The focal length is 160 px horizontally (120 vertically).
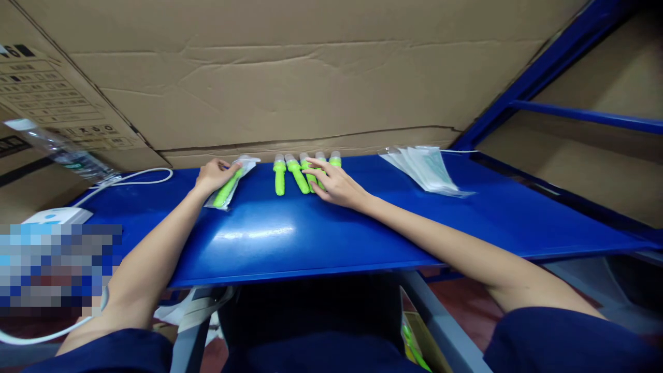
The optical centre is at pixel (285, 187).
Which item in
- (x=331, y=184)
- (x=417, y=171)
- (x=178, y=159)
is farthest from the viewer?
(x=178, y=159)

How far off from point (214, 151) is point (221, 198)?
8.63 inches

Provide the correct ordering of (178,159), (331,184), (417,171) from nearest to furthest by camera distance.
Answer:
(331,184)
(417,171)
(178,159)

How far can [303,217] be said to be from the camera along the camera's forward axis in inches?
13.19

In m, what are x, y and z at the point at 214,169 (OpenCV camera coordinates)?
(-0.155, -0.052, 0.357)

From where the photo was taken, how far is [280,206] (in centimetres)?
36.2

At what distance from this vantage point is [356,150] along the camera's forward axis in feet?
1.669

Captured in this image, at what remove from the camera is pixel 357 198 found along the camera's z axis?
29.3 cm

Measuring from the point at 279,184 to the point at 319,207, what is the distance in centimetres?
11.6

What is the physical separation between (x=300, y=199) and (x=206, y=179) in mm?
207

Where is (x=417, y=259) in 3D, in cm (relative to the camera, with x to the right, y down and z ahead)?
(20.9, 15.1, 26.1)

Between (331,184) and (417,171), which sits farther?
(417,171)

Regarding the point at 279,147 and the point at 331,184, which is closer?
the point at 331,184

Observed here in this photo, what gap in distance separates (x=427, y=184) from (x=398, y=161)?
0.123 meters

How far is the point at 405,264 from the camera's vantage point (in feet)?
0.836

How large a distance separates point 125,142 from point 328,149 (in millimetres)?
539

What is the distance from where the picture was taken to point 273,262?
0.875 feet

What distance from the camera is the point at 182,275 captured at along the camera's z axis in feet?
0.846

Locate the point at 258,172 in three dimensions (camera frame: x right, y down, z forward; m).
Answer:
(-0.074, -0.054, 0.446)

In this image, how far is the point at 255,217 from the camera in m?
0.343

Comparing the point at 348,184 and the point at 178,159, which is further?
the point at 178,159

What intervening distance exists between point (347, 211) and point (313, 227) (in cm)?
8.6

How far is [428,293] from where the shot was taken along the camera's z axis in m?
0.370
